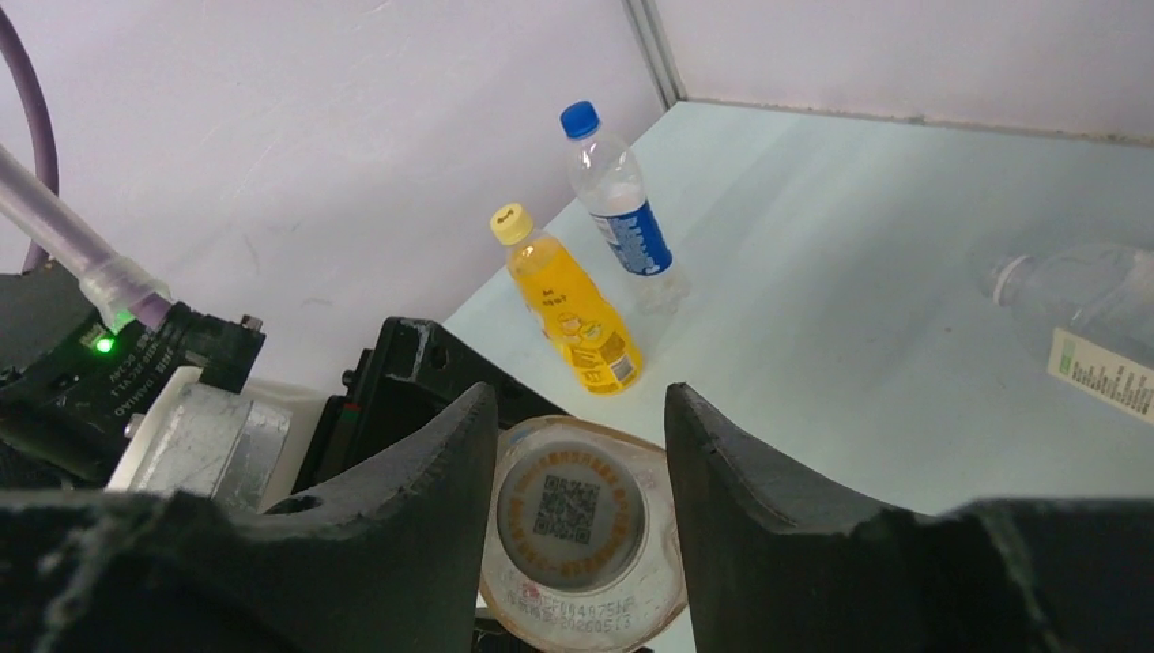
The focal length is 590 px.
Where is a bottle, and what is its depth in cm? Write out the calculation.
Location: (603, 162)
Endpoints: (594, 221), (646, 198)
Span in pixels = sqrt((646 - 594)**2 + (221 - 198)**2) = 57 px
Actual span ~ 5.2 cm
Depth = focal length * actual span / span in pixels = 590 * 5.2 / 57 = 53.8 cm
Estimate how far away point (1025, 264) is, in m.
0.416
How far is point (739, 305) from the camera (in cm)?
58.2
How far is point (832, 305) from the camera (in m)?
0.535
